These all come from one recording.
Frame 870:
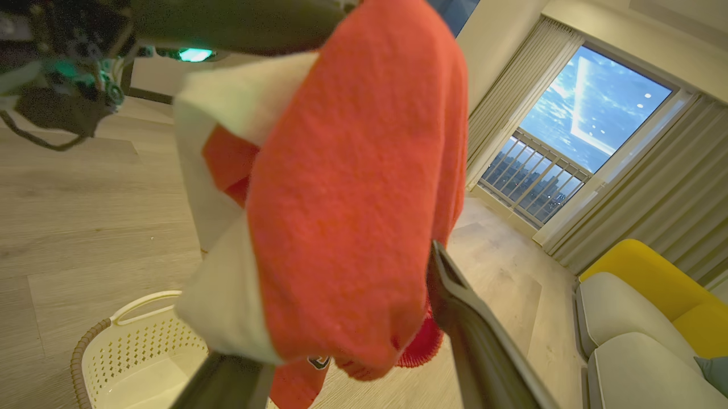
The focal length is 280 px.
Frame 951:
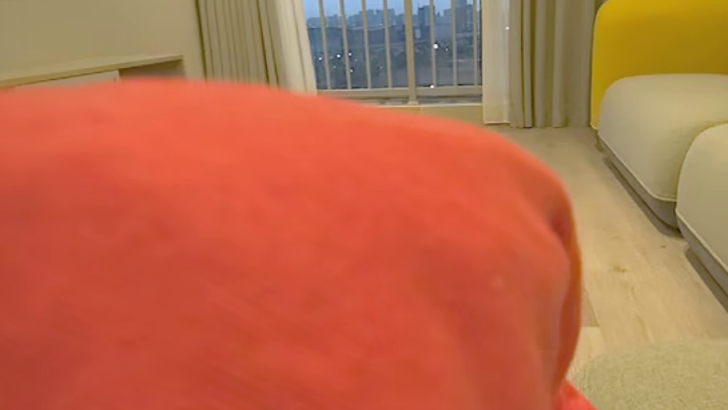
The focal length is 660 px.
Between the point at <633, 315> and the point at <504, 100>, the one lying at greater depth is the point at <504, 100>.
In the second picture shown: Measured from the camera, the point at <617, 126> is two hundred twenty-eight centimetres away.
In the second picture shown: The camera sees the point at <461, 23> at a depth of three hundred eighty-six centimetres.
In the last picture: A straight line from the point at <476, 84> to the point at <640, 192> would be two hundred thirteen centimetres long.
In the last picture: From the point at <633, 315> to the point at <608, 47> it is one hundred seventy-seven centimetres.
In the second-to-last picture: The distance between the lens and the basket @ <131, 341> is forty-three centimetres.
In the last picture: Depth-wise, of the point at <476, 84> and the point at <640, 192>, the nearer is the point at <640, 192>.
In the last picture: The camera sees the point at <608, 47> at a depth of two hundred seventy-six centimetres.
